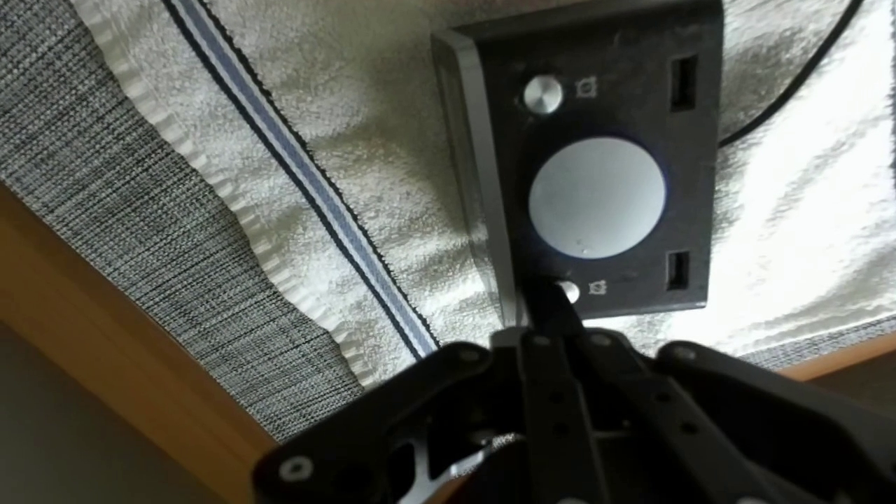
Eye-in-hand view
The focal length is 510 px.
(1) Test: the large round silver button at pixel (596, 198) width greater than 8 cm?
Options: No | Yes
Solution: No
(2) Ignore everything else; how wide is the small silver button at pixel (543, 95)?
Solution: 1.1 cm
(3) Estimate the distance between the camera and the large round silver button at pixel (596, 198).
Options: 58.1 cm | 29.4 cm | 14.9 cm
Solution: 14.9 cm
